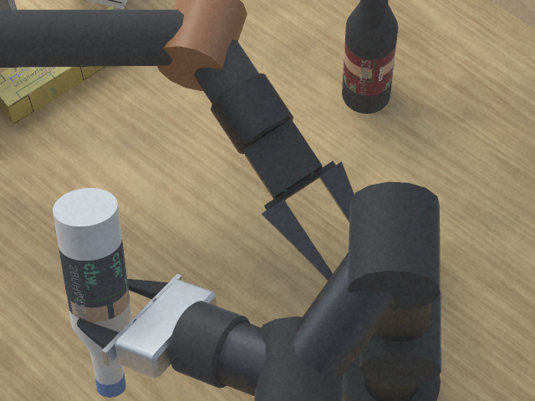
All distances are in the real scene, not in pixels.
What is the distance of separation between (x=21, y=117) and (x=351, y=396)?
54.2 centimetres

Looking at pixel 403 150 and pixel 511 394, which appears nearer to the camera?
pixel 511 394

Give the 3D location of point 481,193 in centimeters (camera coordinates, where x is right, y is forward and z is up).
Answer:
(25.3, 162.1, 0.8)

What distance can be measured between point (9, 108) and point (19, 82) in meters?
0.036

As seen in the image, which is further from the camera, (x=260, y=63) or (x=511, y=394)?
(x=260, y=63)

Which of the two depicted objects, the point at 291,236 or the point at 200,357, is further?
the point at 291,236

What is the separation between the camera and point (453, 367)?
4.969 feet

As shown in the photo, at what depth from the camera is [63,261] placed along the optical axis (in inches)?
50.68

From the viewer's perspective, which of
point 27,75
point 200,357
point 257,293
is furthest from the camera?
point 27,75

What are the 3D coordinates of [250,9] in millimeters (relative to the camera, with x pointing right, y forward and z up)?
(-22, 1757, 245)

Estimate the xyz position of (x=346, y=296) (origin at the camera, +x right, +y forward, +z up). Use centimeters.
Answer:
(6.9, 119.0, -8.3)

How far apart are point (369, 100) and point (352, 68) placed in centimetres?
6.0

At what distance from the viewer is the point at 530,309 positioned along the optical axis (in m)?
1.547

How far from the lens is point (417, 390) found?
4.788 feet

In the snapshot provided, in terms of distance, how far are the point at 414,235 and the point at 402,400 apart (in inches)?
13.23

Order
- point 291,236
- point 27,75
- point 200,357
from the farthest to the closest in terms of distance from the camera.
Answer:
point 27,75, point 291,236, point 200,357

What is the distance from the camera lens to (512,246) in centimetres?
158.6

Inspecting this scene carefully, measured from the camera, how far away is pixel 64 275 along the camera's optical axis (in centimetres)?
130.0

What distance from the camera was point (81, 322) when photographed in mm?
1311

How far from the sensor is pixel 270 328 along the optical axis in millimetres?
1238

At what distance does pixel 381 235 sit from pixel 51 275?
539 mm

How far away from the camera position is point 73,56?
1423 millimetres

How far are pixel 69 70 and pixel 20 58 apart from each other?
262 mm
